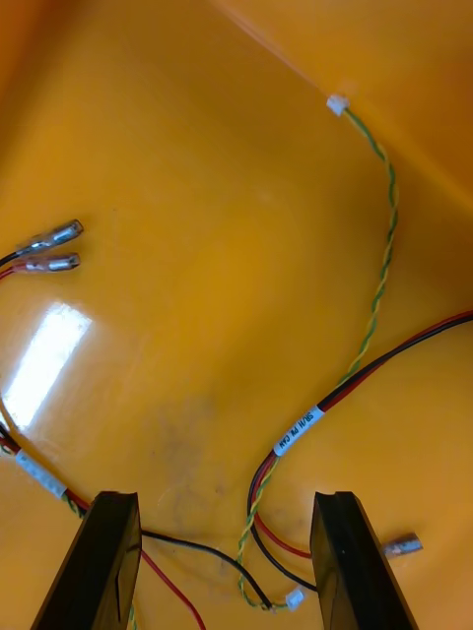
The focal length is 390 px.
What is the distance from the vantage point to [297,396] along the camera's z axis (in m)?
0.14

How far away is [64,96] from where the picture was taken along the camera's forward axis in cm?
11.9

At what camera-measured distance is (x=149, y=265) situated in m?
0.13

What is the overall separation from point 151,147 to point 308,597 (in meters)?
0.19

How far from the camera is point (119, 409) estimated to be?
144 millimetres

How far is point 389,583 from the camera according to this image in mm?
77

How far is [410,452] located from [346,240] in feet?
0.27

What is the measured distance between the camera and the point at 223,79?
11.6 centimetres

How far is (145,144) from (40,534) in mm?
158

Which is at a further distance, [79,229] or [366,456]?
[366,456]

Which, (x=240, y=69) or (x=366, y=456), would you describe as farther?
(x=366, y=456)

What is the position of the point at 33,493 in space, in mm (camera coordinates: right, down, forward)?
(-78, 72, 154)

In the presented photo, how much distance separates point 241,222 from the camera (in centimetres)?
12.6

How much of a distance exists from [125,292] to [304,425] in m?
0.08

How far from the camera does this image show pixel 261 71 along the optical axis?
0.378 feet

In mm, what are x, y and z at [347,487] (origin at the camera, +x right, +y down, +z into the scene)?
(46, 67, 149)

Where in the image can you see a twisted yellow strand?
(381, 284)

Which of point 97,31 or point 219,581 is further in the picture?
point 219,581
